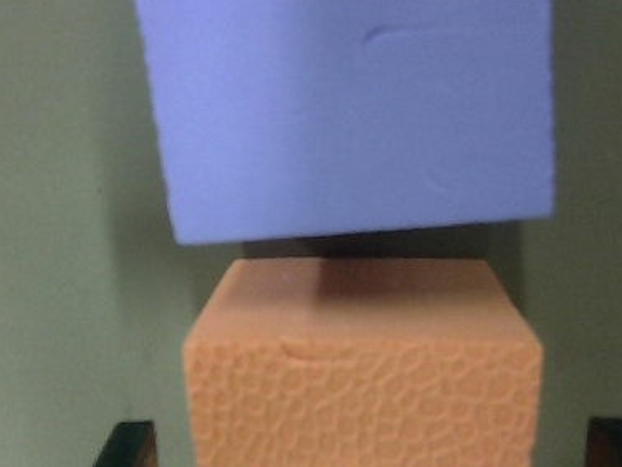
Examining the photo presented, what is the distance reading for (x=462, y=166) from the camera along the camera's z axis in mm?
121

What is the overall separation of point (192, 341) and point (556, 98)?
0.324 ft

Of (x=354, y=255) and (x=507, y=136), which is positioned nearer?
(x=507, y=136)

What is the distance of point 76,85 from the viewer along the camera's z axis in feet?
0.590

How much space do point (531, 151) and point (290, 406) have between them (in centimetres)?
5.8

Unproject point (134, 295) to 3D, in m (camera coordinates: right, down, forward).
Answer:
(-0.043, 0.015, 0.190)

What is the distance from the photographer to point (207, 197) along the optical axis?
0.124m

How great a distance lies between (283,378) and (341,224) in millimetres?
29

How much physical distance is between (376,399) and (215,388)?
0.028m

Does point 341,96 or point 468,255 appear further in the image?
point 468,255

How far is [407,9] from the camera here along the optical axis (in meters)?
0.115

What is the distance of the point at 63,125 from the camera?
0.182 m

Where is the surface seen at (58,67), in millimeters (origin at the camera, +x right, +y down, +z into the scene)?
(-58, -38, 179)

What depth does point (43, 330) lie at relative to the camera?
194 millimetres

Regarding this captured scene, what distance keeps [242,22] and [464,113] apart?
36 millimetres

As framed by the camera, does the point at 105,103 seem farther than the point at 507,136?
Yes

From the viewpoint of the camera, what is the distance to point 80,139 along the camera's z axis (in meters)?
0.183

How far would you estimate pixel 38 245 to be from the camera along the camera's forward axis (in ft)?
0.620

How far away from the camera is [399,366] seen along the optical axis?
13.0 cm

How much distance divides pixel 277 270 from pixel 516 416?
2.57 inches

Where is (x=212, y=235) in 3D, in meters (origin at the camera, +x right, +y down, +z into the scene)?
(-0.016, 0.000, 0.126)
